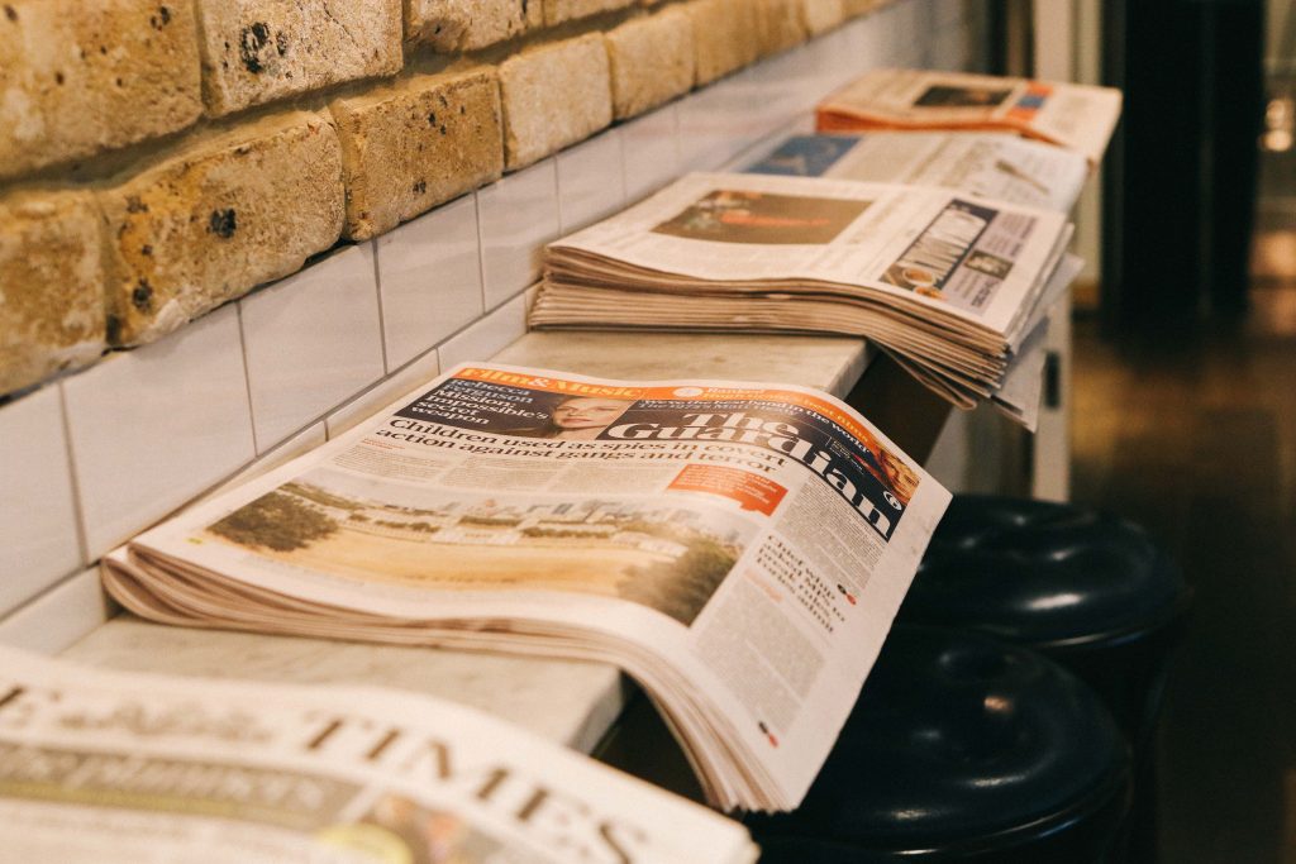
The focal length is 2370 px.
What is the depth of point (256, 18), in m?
1.047
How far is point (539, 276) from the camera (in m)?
1.386
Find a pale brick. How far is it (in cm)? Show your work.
Position in the image: (219, 220)
Edge pixels: (108, 299), (336, 141)
Apparent size = √((336 - 108)² + (299 - 141)²) = 277 px
Actual size ≈ 12.0 cm
Depth = focal length × actual size / apparent size = 2370 × 12.0 / 277 = 102.7 cm
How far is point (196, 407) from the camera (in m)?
1.022
